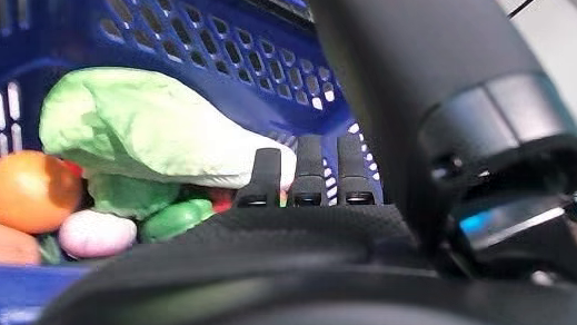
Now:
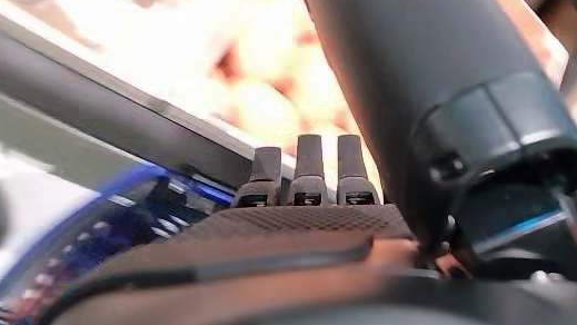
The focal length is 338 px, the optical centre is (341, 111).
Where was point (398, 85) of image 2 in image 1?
on the gripper
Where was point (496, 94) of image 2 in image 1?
moved
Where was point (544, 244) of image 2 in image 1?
on the gripper
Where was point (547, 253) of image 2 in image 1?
on the gripper
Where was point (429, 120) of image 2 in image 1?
on the gripper
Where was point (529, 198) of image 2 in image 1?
on the gripper
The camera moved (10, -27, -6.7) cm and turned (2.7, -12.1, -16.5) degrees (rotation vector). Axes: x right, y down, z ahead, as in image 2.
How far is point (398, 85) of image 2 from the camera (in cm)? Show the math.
Same point in image 1: it moves with the camera, so can't triangulate
Depth ≈ 5.6 cm
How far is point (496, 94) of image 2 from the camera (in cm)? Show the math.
Same point in image 1: it moved, so can't triangulate
Depth ≈ 5.0 cm
